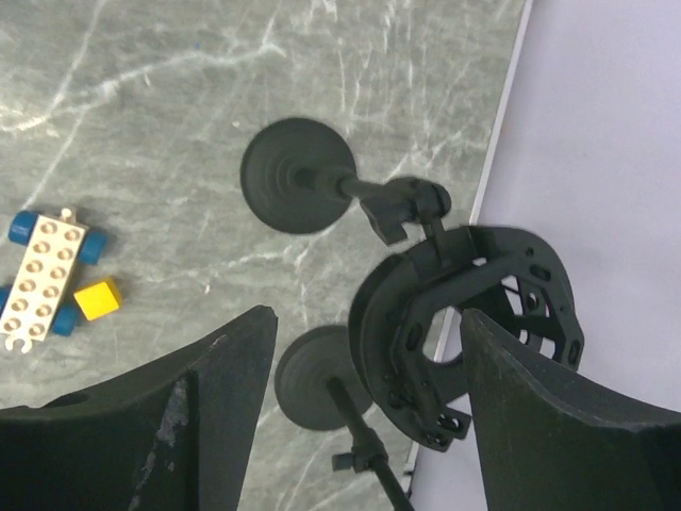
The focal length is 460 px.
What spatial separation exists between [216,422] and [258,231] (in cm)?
35.9

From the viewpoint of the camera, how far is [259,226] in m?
0.449

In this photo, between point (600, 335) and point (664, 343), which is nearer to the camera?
point (664, 343)

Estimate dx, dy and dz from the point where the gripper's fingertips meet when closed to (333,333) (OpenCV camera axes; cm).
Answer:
(-1.4, 6.3, 33.1)

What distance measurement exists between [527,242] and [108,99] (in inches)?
14.10

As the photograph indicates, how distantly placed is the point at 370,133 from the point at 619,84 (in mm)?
236

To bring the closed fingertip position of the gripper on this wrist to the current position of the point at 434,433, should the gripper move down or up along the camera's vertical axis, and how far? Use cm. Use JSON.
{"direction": "down", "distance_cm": 5.7}

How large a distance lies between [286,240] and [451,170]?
0.195 m

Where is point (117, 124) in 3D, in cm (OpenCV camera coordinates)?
(-18.4, -10.9, 40.0)

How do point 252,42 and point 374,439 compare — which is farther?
point 252,42

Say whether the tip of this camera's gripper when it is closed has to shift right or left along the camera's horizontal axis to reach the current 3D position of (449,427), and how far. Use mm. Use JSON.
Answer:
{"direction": "right", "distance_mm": 38}

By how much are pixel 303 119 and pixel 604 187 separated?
0.926ft

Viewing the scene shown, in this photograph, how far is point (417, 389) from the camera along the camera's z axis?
0.184 metres

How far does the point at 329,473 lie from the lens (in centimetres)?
52.1

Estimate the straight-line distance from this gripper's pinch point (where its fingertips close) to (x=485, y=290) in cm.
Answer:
7.6

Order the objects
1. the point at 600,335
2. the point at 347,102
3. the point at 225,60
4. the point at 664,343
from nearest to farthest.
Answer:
the point at 664,343 < the point at 600,335 < the point at 225,60 < the point at 347,102

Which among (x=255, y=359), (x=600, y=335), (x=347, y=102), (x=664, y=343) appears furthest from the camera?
(x=347, y=102)

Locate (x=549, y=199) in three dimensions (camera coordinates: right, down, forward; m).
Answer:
(0.215, -0.057, 0.455)

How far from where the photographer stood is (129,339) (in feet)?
1.421

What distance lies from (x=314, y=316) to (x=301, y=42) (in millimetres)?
265

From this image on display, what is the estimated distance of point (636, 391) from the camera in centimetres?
33.7

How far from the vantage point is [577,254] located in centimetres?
41.2

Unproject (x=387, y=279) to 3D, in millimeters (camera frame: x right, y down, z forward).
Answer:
(20, 10, 188)

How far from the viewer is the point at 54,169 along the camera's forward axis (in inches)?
15.47

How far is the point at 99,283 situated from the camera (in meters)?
0.395

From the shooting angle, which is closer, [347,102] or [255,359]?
[255,359]

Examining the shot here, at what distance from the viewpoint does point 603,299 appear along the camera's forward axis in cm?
37.8
